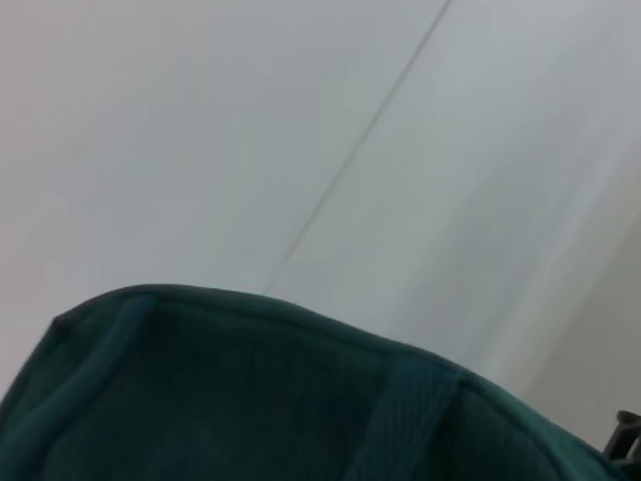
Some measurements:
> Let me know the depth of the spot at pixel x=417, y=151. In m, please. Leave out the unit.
0.800
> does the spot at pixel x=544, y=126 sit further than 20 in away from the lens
yes
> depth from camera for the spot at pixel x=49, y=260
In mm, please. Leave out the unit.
525
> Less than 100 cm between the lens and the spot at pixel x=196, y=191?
yes
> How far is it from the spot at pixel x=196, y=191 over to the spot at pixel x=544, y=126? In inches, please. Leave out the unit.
21.3
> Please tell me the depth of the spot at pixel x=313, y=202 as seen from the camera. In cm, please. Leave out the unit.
71.0
